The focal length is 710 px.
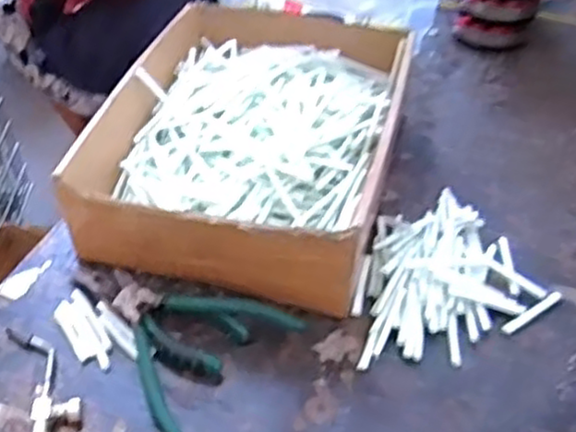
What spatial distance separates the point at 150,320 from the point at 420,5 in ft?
1.331

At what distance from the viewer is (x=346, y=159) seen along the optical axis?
24.66 inches

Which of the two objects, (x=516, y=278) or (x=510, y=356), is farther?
(x=516, y=278)

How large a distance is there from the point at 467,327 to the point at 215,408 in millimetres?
195

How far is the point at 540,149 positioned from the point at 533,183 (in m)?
0.057

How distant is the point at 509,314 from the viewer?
1.811 ft

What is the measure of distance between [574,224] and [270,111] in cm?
28.1

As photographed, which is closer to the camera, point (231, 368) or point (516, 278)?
point (231, 368)

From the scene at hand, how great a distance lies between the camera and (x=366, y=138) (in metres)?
0.633

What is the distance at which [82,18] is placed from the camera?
1.001 meters

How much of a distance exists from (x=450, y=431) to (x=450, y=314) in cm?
9.4

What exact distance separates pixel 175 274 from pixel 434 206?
22.8 centimetres

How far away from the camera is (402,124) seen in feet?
2.392

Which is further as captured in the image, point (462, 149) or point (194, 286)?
point (462, 149)

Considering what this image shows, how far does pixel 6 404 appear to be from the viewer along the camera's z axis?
1.573 ft

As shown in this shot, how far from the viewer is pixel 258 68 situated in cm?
69.3

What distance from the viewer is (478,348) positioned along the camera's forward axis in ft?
1.742

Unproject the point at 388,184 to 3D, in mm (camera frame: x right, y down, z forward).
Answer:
(90, -29, 661)

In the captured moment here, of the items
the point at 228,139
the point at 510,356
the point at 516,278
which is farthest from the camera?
the point at 228,139

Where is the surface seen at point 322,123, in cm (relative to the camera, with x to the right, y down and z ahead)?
(3.0, -8.3, 63.8)

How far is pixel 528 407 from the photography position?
1.627ft

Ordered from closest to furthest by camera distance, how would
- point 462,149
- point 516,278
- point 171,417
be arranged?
point 171,417
point 516,278
point 462,149

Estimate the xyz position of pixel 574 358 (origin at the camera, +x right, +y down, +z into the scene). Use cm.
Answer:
(20.0, 10.0, 52.4)
